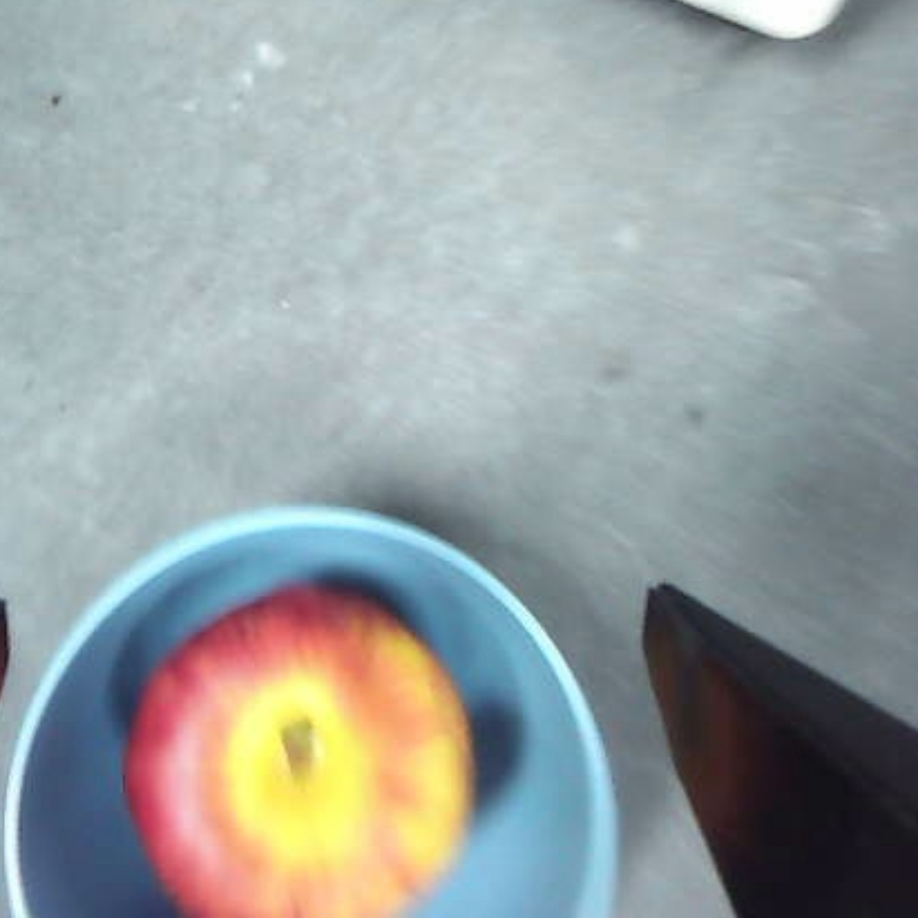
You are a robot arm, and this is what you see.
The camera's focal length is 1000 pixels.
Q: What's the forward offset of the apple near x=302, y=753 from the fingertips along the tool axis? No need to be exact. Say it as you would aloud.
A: Two inches
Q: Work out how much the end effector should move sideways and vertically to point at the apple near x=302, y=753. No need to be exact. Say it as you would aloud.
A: Zero inches left, three inches down
